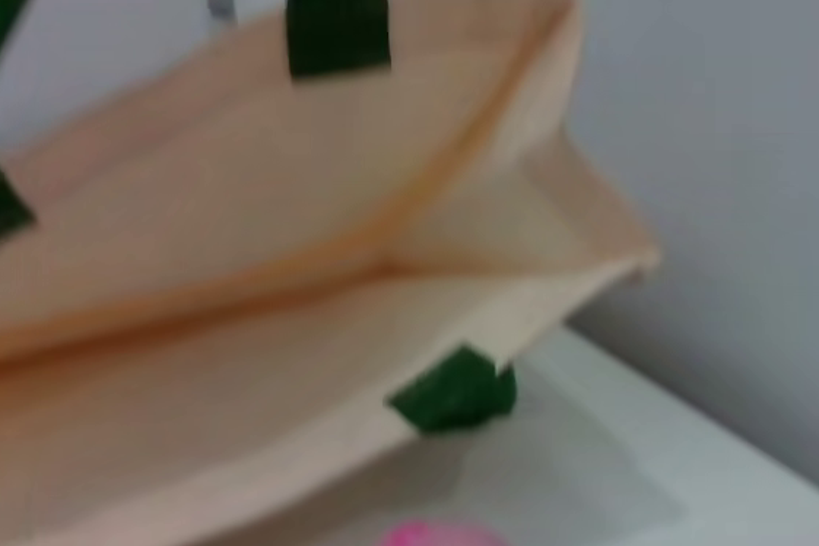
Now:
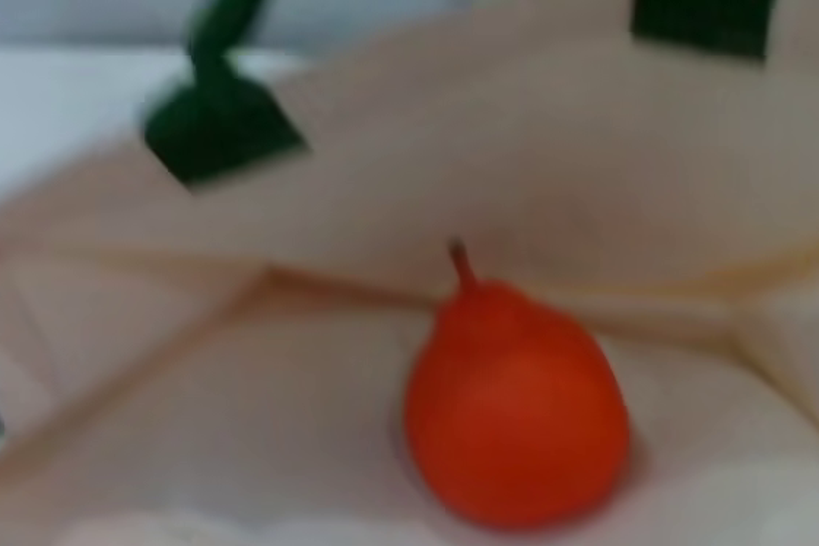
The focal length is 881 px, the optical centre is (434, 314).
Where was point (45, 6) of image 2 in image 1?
out of view
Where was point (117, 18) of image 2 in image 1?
out of view
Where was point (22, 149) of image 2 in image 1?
out of view
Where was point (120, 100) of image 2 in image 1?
out of view
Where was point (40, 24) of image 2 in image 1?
out of view
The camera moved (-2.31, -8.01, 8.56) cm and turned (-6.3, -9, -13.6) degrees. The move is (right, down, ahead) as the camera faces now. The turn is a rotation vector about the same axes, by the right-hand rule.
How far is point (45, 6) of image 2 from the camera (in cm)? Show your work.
Match in image 1: out of view, so can't triangulate
Estimated depth: about 66.9 cm
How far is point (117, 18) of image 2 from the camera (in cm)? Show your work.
Match in image 1: out of view, so can't triangulate
Estimated depth: about 67.6 cm
